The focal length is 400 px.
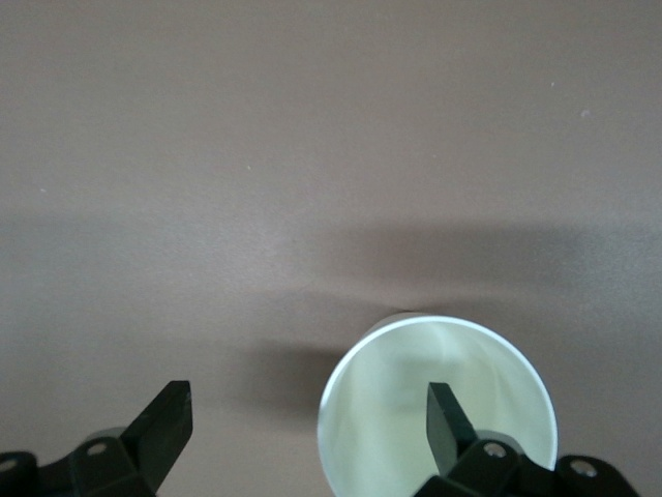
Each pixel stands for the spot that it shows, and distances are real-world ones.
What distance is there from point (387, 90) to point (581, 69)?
3.91 inches

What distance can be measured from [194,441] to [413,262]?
6.14 inches

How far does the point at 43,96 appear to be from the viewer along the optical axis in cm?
23.0

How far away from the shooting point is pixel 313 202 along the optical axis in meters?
0.216

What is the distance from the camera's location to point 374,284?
8.38 inches

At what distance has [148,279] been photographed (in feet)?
0.736

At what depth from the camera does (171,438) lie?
134 mm

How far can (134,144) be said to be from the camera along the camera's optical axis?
0.738ft

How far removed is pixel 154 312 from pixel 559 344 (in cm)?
21.8

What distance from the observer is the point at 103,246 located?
0.227 meters

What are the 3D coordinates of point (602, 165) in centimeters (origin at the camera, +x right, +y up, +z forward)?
(13.7, 4.5, 20.3)

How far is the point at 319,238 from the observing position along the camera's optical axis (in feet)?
0.707

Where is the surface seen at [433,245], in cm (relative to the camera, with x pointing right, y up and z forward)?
(5.2, 0.4, 21.0)

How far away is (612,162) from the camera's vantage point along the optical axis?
202 mm

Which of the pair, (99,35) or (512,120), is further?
(99,35)

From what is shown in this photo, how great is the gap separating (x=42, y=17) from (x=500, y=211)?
0.279 m

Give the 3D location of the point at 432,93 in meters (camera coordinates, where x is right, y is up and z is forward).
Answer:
(0.052, 0.084, 0.210)

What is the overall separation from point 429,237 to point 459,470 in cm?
13.1

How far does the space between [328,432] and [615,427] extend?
154mm
